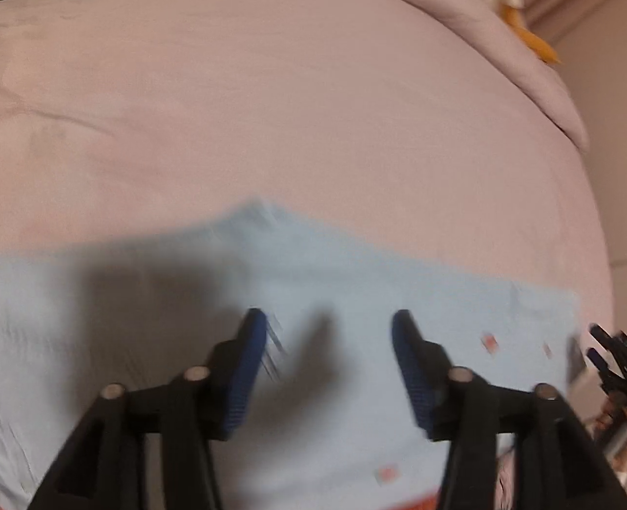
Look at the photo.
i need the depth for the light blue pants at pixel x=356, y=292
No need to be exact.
18 centimeters.
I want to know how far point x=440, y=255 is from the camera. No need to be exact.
22 centimeters.
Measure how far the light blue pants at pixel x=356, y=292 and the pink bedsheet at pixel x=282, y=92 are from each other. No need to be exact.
15 centimeters.
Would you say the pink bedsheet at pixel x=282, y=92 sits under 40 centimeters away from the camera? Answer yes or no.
Yes.
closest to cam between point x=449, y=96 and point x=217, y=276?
Point x=217, y=276.
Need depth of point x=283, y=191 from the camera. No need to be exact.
18 centimeters.
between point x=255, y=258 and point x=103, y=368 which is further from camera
Point x=255, y=258.
